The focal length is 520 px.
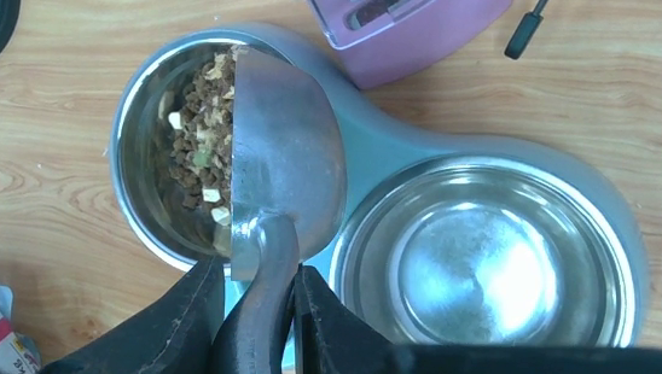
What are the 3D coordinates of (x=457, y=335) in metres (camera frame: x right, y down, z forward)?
(0.068, 0.081, 0.287)

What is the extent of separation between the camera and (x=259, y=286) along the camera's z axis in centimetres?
12.4

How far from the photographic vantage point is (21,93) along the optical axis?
38.2cm

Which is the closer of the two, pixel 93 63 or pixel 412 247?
pixel 412 247

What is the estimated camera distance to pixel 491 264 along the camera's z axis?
28.2 cm

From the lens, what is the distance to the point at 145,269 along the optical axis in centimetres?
35.5

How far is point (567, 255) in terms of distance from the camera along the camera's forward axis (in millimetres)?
260

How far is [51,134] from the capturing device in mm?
375

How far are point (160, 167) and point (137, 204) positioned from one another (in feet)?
0.093

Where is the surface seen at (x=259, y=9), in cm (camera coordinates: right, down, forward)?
(-4.6, -11.2, 32.7)

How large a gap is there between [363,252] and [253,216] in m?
0.124

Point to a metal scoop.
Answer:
(291, 152)

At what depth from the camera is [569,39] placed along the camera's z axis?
0.919ft

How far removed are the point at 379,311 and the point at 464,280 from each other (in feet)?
0.161

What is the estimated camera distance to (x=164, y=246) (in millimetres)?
290

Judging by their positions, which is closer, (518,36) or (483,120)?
(518,36)

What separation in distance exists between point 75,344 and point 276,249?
0.314m

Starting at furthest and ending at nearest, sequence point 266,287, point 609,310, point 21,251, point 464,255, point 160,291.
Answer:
point 21,251
point 160,291
point 464,255
point 609,310
point 266,287
